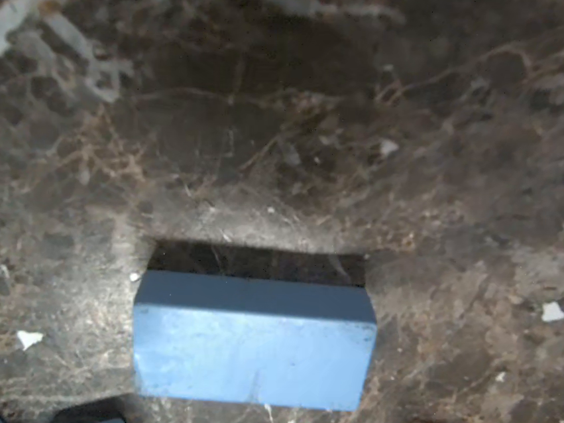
1. Tell which is farther away: the counter at (240, 83) or the point at (409, 355).
the point at (409, 355)
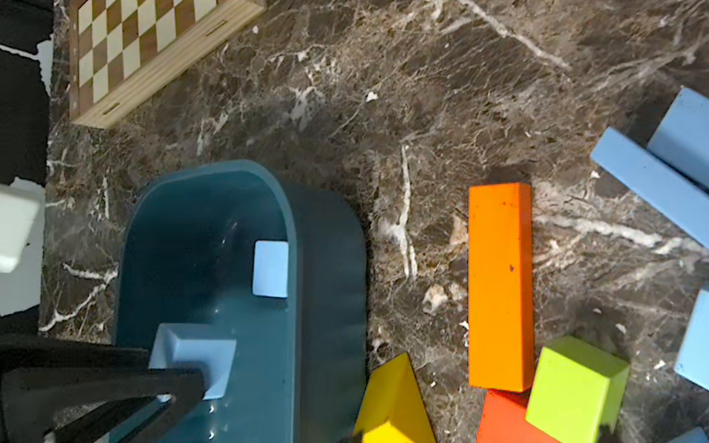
2. Tell which is farther away: the point at (397, 293) or the point at (205, 117).
the point at (205, 117)
